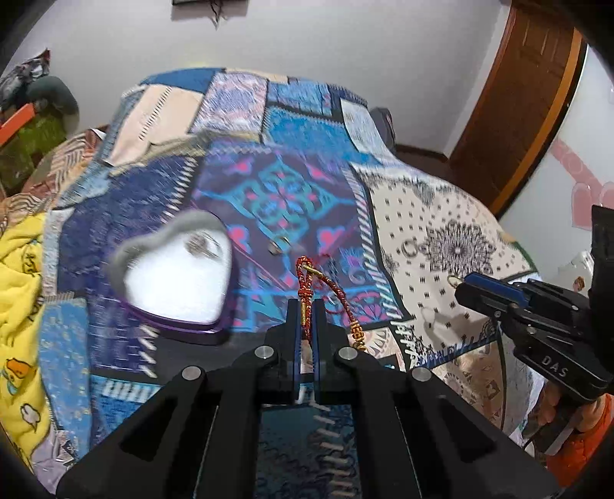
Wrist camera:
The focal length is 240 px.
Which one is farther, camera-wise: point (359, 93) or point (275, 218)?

Point (359, 93)

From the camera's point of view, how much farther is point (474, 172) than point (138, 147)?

1200 millimeters

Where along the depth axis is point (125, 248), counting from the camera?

139 millimeters

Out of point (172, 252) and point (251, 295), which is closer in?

Point (172, 252)

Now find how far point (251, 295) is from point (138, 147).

416 millimeters

